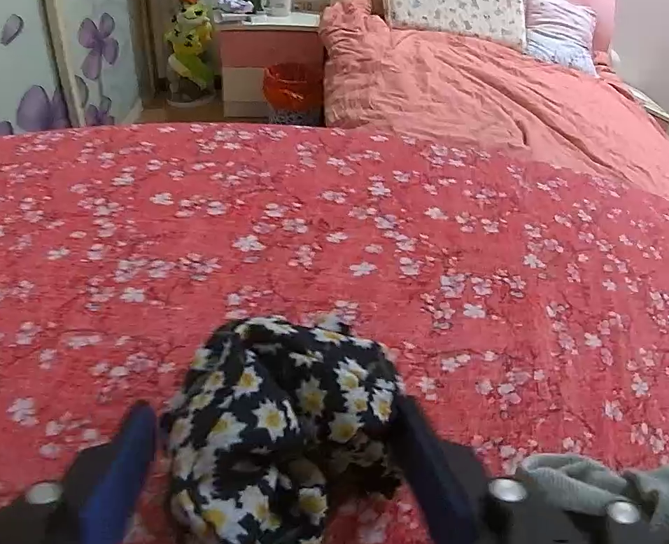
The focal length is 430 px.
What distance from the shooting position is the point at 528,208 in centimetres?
25.7

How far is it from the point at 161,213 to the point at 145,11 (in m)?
2.016

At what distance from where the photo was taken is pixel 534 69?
1.449m

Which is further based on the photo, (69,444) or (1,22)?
(1,22)

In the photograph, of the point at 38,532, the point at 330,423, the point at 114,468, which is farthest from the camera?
the point at 330,423

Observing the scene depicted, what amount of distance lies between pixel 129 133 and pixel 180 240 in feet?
0.435

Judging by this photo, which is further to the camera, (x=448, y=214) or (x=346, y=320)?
(x=448, y=214)

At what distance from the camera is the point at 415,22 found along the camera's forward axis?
153.5cm

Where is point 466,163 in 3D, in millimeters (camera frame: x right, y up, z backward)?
(93, 76, -284)

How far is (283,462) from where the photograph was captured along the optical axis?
3.99 inches

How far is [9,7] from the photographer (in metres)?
0.771

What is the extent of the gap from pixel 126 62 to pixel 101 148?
1.756m

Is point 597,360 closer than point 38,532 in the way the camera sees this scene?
No

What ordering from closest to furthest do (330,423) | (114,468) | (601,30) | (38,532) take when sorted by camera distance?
1. (38,532)
2. (114,468)
3. (330,423)
4. (601,30)

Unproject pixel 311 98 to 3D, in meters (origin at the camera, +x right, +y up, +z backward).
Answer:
(-0.071, 0.656, -1.539)

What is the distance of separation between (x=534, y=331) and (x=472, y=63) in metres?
1.443

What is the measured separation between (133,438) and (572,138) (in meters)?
1.270

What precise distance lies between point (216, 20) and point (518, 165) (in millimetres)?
1676

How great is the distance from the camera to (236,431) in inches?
3.73

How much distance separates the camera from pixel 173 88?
1841 millimetres

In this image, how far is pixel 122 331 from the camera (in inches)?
6.24

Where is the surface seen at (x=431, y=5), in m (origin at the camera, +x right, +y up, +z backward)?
(0.435, 1.107, -1.518)

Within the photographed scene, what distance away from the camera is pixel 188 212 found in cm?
21.5
